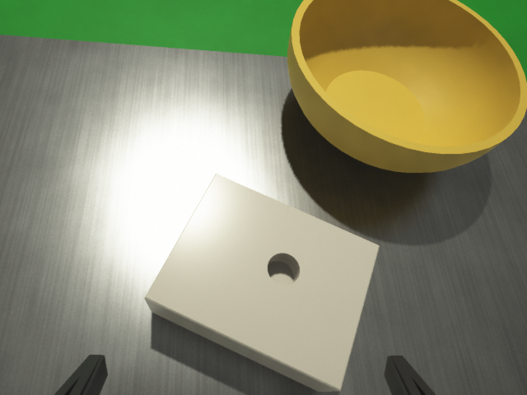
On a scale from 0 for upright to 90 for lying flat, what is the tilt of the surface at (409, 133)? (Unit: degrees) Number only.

90

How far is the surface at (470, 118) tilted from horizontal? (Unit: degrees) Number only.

53

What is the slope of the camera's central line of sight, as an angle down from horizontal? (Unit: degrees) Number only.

61

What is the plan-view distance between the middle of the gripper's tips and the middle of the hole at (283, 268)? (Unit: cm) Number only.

4.1

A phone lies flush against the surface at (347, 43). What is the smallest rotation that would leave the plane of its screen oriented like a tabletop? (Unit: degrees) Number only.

42

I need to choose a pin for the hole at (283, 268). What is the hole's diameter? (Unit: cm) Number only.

1.3

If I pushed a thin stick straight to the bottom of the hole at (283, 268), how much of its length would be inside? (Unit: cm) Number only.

1.1

